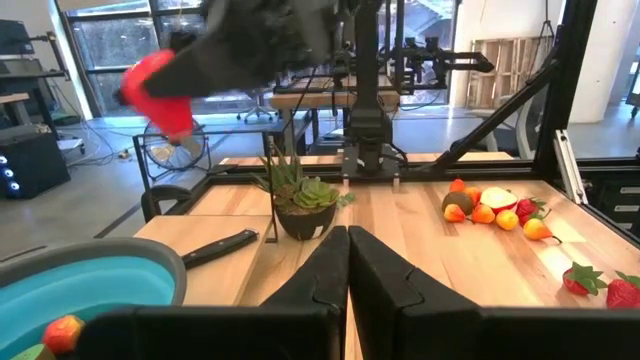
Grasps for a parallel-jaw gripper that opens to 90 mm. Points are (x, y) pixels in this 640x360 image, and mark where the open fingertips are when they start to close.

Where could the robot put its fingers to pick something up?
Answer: [[522, 236], [556, 234]]

